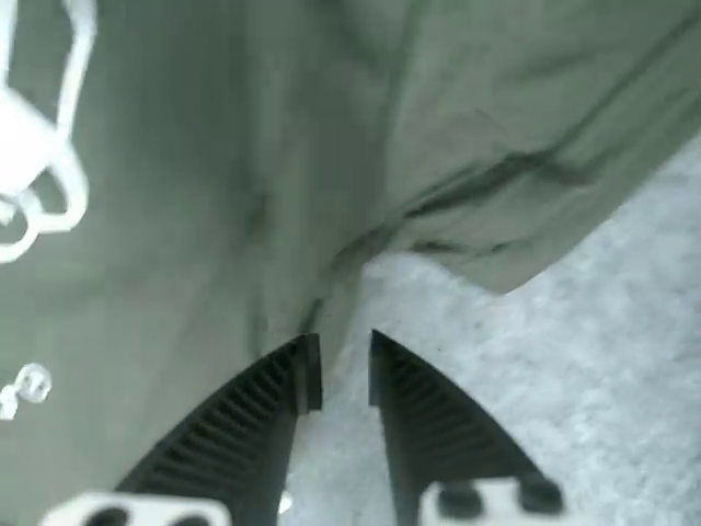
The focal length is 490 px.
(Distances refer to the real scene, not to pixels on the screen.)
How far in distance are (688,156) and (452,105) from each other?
0.239ft

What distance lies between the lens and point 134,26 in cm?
14.0

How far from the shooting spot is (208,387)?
17.8 centimetres

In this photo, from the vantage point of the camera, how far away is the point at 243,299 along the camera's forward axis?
16.4 cm

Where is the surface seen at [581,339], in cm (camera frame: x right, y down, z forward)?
(7.9, 2.6, 16.9)

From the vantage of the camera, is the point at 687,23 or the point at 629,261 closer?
the point at 687,23

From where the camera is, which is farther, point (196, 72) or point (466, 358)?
point (466, 358)

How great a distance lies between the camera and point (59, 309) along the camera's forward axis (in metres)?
0.17

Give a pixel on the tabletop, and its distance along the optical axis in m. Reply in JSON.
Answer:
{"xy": [571, 362], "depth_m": 0.172}

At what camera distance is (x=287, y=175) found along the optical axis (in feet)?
0.50

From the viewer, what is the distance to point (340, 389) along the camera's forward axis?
17.8cm

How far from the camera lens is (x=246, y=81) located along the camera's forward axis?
0.14m

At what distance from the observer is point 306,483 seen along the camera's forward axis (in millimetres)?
193

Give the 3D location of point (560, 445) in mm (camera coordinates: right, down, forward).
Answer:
(78, 67, 183)

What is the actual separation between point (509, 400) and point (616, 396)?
0.04 metres

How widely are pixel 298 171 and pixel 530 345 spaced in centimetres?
9.8

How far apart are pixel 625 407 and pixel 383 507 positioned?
98 millimetres
